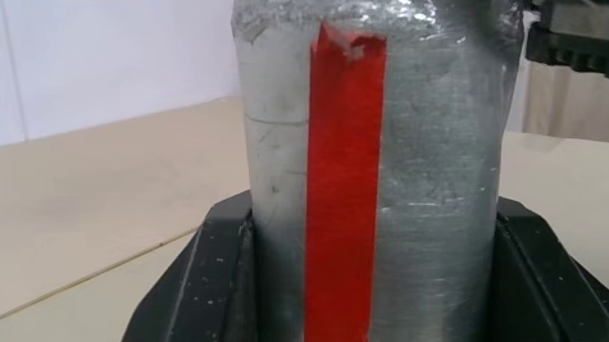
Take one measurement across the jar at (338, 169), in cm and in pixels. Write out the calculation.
Actual size ≈ 3.5 cm
Edge pixels: (250, 174), (499, 162)
Size in the image = √((499 − 250)² + (174 − 162)²) = 249 px
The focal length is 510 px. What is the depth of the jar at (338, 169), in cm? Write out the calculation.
Distance = focal length × actual size ÷ size in the image = 510 × 3.5 ÷ 249 = 7.2 cm
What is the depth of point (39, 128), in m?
0.640
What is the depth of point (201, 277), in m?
0.068
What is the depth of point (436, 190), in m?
0.065
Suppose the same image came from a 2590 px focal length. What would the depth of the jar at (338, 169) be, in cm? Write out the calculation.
Distance = focal length × actual size ÷ size in the image = 2590 × 3.5 ÷ 249 = 36.4 cm
